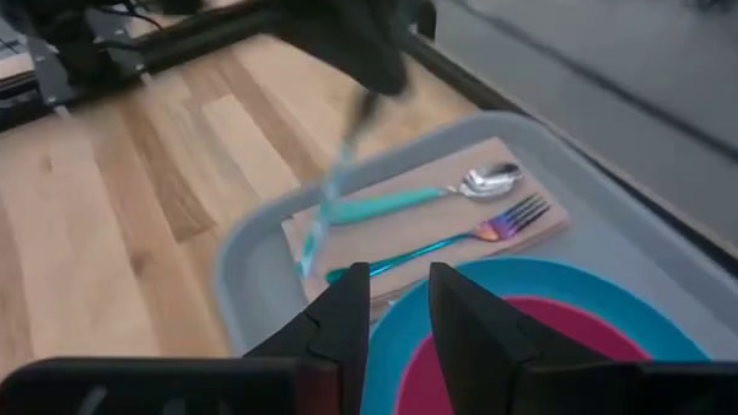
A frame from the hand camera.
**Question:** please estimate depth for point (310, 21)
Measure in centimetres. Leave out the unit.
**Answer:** 20.3

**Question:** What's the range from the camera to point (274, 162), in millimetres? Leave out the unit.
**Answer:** 431

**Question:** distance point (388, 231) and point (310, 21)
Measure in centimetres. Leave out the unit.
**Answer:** 20.9

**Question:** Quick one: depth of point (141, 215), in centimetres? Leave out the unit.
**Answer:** 39.5

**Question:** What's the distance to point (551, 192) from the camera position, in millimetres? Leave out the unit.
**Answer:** 393

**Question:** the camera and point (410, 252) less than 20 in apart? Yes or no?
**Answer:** yes

